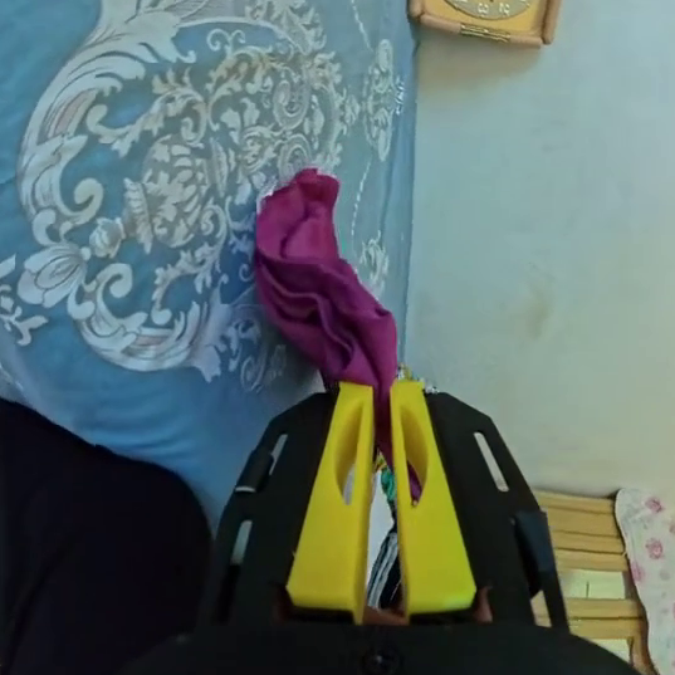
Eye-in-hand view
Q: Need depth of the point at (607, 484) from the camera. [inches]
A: It's roughly 56.1in from the lens.
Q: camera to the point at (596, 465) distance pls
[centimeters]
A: Looks like 138.1cm.
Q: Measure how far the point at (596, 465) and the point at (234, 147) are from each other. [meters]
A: Estimated: 1.939m.
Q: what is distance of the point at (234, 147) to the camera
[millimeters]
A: Its depth is about 246mm.
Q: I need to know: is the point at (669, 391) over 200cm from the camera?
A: No
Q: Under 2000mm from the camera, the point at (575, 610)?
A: Yes
